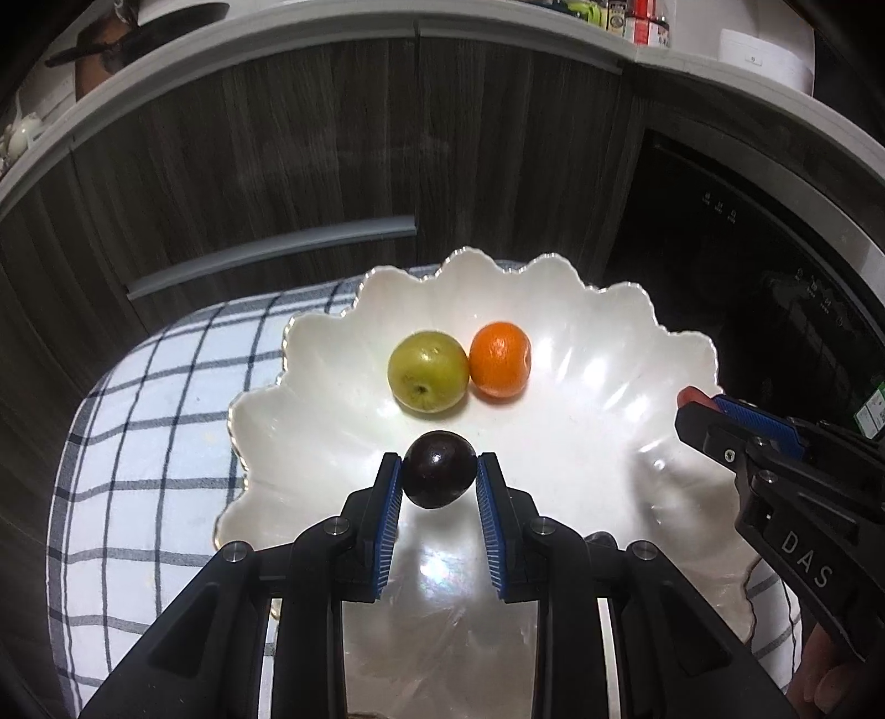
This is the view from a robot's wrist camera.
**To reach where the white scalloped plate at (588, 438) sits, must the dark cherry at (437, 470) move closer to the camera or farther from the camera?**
farther

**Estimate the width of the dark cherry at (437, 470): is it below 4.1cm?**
yes

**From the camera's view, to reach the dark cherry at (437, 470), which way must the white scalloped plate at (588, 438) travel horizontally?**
left

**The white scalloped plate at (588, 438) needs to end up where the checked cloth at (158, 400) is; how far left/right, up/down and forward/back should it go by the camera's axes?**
left 32.7cm, up 2.0cm, forward 1.0cm

